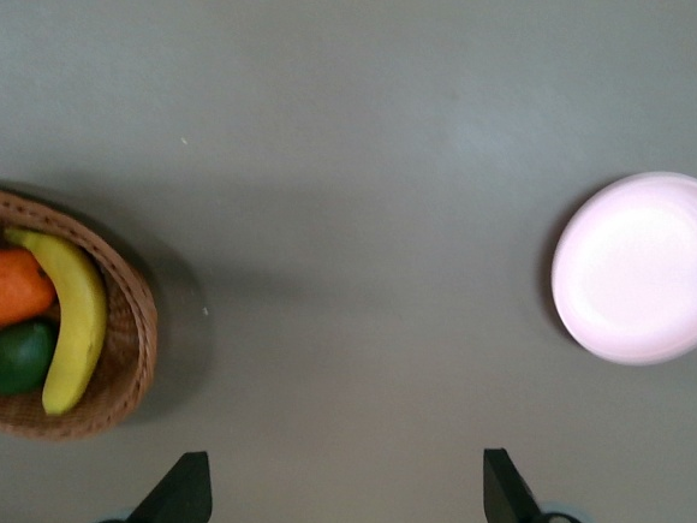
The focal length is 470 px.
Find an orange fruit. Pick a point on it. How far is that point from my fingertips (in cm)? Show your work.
Where the fingertips would meet: pixel (347, 458), depth ≈ 16.4 cm
Orange fruit: pixel (23, 293), depth ≈ 43.7 cm
Ahead = object depth - fingertip depth = 43.7 - 16.4 = 27.3 cm
Right of the fingertips ≈ -32.5 cm
Down from the fingertips ≈ -5.5 cm
Straight-line distance = sqrt(ahead^2 + right^2 + down^2) = sqrt(27.3^2 + (-32.5)^2 + (-5.5)^2) = 42.8 cm
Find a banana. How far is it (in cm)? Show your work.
Location: (79, 287)
Edge pixels: (48, 235), (83, 392)
Size in pixels = sqrt((83 - 48)^2 + (392 - 235)^2) = 161 px
Real size ≈ 16.4 cm
Distance = focal length * real size / size in pixels = 470 * 16.4 / 161 = 47.9 cm
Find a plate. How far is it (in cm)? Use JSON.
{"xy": [648, 272], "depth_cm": 49.0}
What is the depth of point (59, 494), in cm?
57.2
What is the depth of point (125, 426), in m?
0.547
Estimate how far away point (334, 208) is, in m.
0.480
